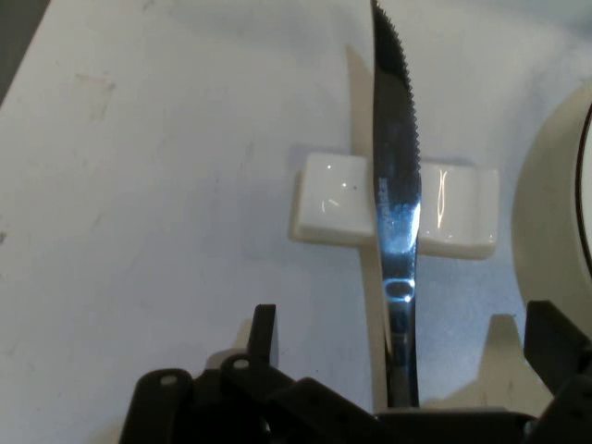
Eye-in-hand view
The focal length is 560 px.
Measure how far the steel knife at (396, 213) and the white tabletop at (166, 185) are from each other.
9.6 cm
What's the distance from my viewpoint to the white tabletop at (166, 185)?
23.3 cm
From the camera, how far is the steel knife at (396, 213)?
20.4 cm
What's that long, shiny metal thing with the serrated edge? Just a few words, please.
A table knife
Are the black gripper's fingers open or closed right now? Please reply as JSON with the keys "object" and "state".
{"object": "black gripper fingers", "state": "open"}
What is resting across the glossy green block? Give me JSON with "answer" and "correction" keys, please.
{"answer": "a metal knife", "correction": "the glossy block is white, not green"}
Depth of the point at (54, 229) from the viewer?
22.9 cm
